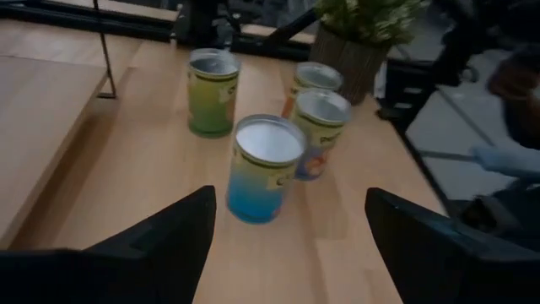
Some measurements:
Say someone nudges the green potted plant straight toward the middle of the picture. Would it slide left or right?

left

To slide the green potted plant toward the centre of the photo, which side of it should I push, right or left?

right

